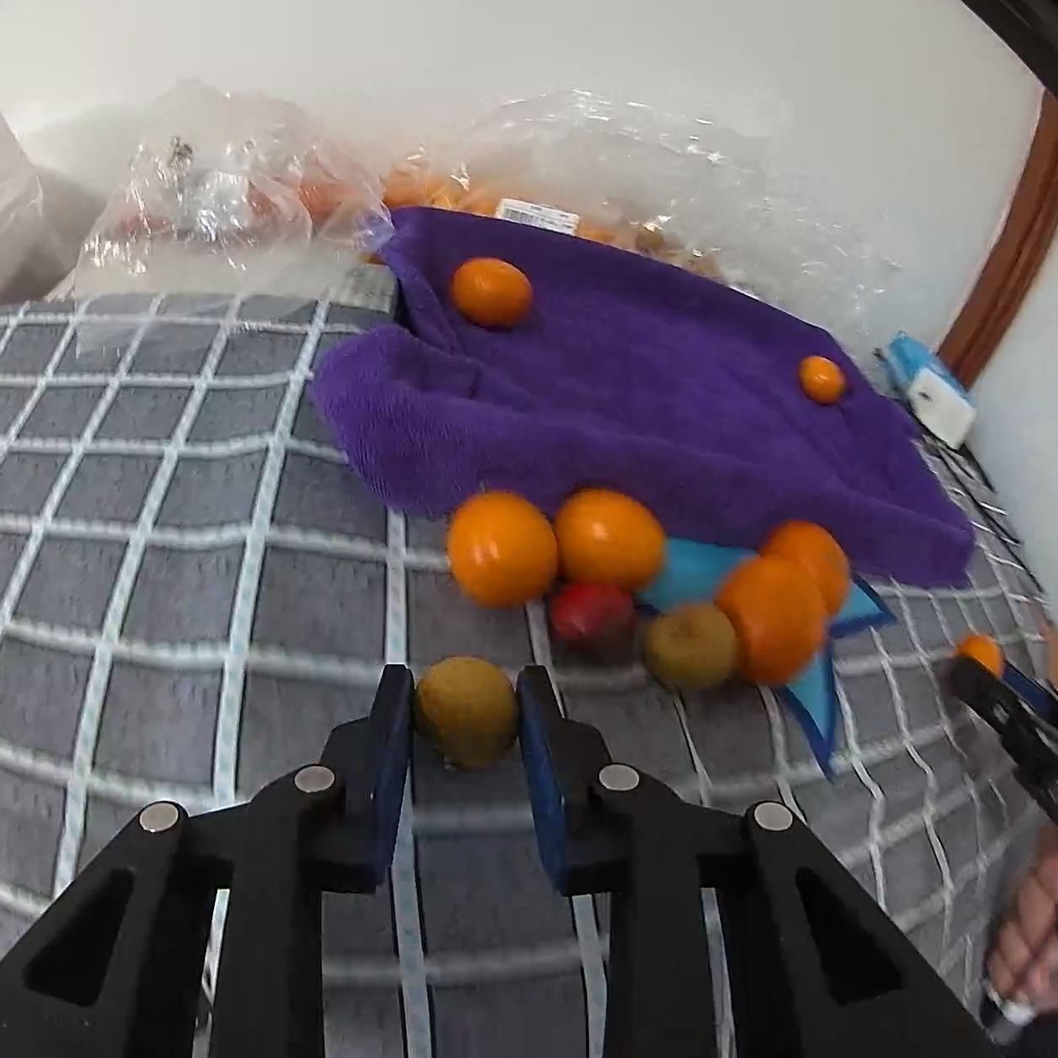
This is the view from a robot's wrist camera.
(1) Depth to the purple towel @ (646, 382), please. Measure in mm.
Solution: It's 237mm away.
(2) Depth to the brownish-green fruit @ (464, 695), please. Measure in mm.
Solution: It's 109mm away.
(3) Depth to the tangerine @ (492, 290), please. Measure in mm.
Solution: It's 220mm away.
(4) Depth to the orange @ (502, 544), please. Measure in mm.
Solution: It's 136mm away.
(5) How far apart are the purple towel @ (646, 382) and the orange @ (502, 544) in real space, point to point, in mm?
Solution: Roughly 154mm.
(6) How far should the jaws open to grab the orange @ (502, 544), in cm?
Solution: Approximately 3.0cm.
